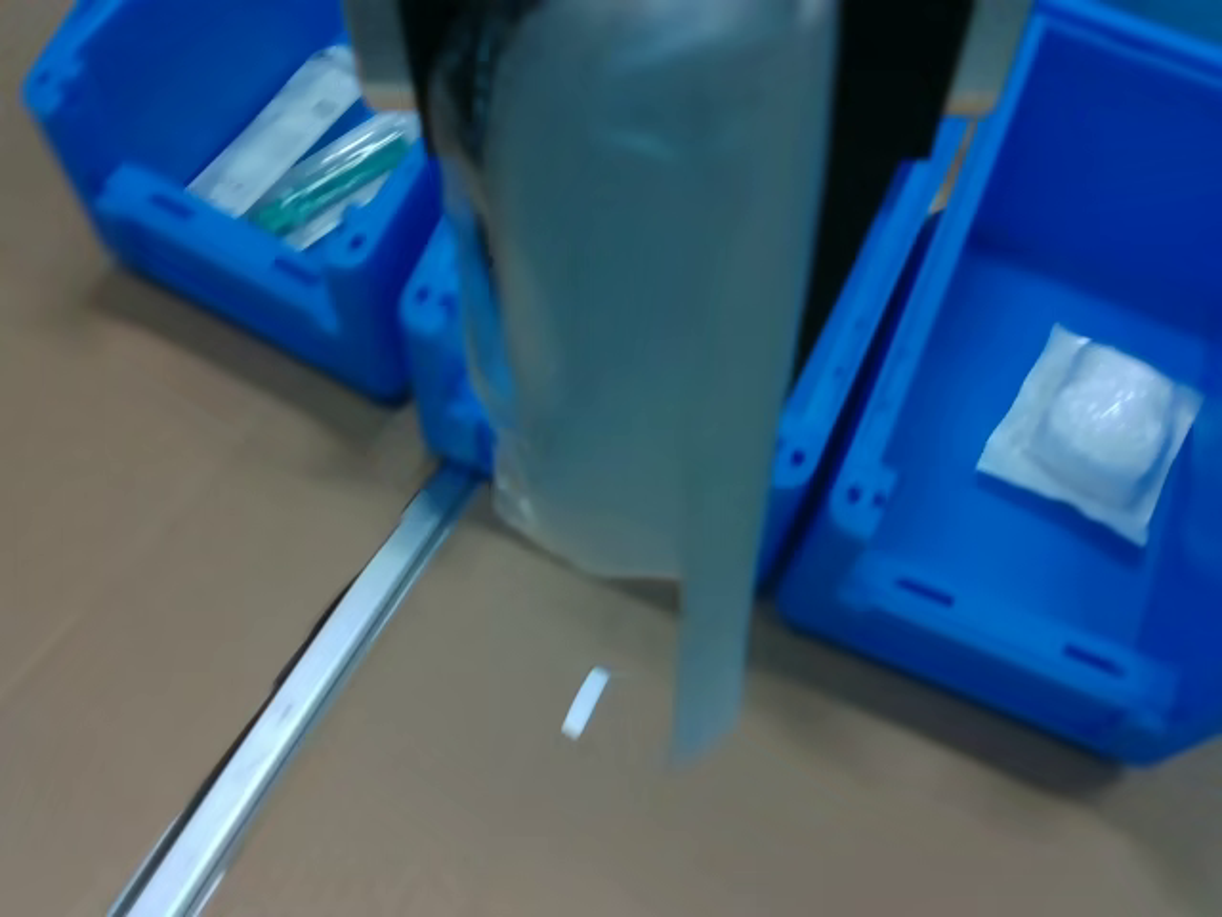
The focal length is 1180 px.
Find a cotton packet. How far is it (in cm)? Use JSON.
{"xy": [1093, 434], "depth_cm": 48.0}
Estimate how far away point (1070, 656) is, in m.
0.403
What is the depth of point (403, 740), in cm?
41.7
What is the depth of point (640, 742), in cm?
42.8
